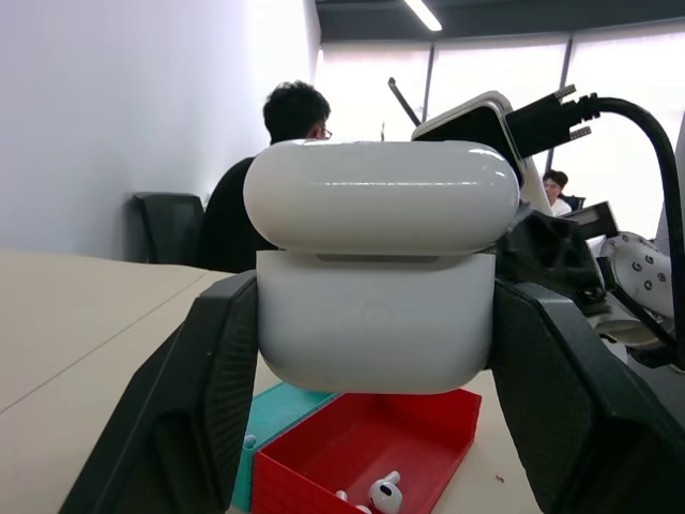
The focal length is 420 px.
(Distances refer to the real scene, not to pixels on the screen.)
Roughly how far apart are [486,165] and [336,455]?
10.81 inches

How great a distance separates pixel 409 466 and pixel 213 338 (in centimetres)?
27.7

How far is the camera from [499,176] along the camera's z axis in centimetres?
8.0

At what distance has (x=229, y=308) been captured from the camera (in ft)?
0.245

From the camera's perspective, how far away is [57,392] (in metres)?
0.347

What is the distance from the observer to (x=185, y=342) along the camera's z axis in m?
0.067

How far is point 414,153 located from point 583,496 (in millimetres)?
63

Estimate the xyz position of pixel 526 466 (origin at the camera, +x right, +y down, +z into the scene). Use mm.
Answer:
(33, 37, 74)

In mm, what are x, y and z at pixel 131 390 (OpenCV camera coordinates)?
(-32, 20, 63)

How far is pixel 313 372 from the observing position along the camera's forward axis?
0.091 meters

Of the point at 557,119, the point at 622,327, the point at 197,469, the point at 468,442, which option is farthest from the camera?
the point at 468,442

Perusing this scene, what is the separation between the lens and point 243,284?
0.289 ft

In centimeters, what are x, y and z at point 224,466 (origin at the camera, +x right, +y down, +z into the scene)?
(-1.9, 3.4, 6.9)

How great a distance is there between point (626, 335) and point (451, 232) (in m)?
0.231

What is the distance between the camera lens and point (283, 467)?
22.8cm

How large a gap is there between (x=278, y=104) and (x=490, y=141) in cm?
91.2

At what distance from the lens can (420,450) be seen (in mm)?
318

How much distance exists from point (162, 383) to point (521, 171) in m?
0.166

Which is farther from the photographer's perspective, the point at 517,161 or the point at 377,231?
the point at 517,161

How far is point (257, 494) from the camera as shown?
0.770 feet

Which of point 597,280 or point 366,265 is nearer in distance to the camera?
point 366,265

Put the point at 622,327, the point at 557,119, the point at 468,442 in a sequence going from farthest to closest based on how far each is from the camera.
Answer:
the point at 468,442
the point at 622,327
the point at 557,119

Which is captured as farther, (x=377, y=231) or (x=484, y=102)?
(x=484, y=102)
